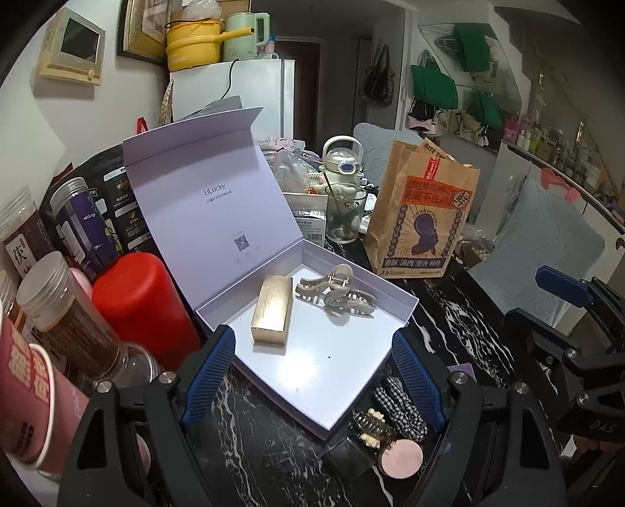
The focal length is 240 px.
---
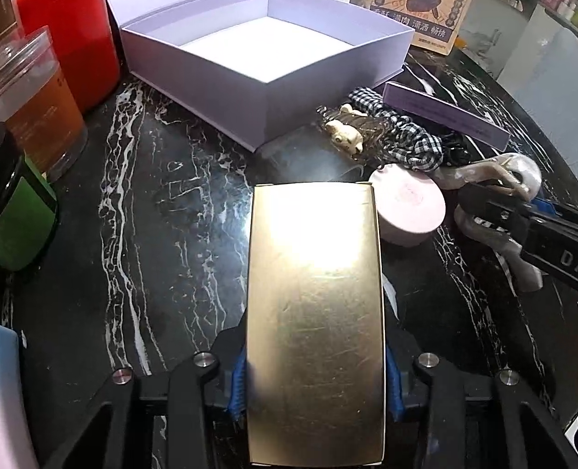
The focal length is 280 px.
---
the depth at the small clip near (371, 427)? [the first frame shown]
8.1 in.
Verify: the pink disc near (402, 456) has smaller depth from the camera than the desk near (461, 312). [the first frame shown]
Yep.
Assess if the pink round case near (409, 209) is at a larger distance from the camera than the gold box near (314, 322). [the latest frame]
Yep.
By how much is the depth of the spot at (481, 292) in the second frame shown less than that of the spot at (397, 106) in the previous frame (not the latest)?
56.3 in.
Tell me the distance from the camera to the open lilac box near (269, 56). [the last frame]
10.0 in.
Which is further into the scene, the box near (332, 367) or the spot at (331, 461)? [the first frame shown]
The box near (332, 367).
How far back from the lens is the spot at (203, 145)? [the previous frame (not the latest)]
12.0 in.
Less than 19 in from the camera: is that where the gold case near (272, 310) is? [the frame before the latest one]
Yep.
